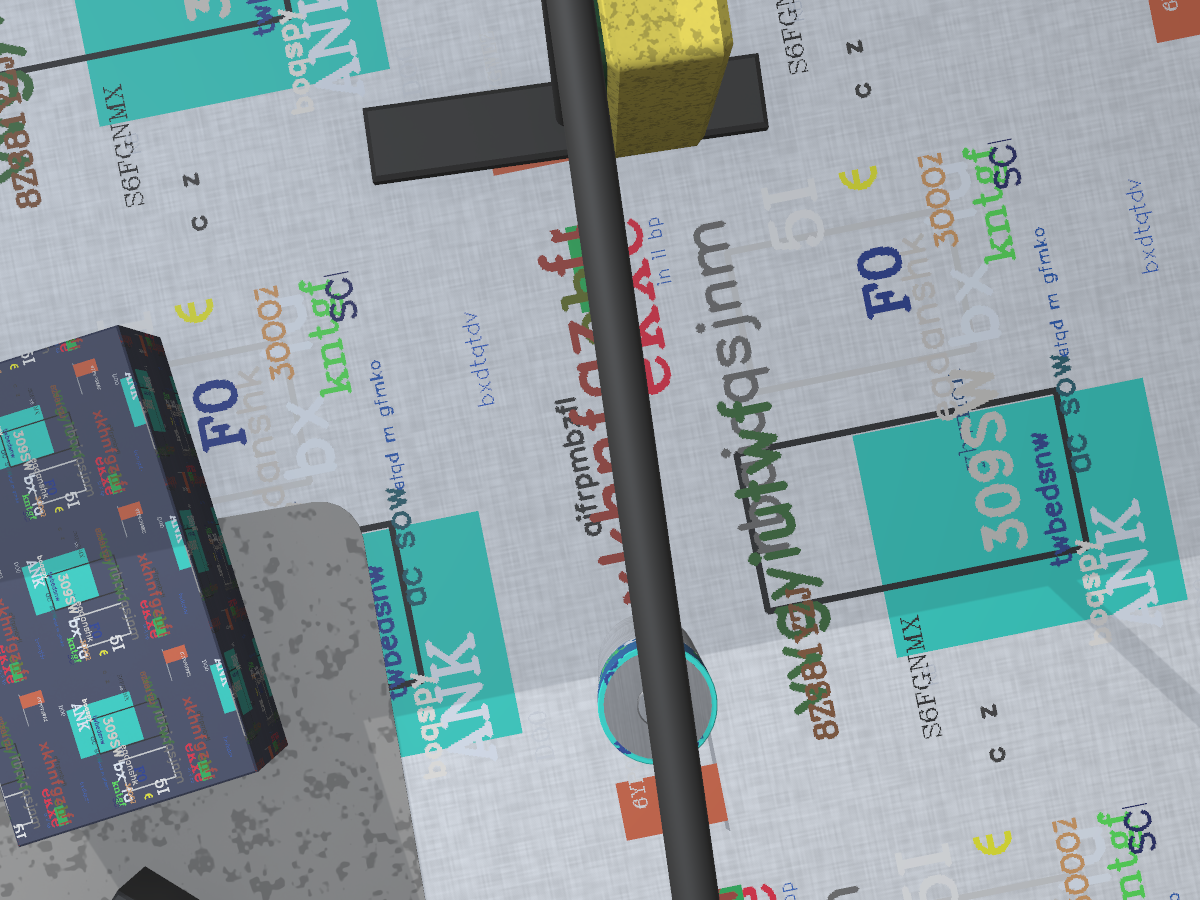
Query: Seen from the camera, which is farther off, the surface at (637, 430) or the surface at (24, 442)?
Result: surface at (24, 442)
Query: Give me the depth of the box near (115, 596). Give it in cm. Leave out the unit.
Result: 67.9
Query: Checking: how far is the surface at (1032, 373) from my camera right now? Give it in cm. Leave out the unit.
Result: 74.8
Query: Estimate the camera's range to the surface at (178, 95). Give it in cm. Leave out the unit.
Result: 74.9
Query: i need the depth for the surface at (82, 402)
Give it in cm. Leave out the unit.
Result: 67.9
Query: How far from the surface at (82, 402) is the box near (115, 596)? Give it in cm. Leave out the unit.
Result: 7.2
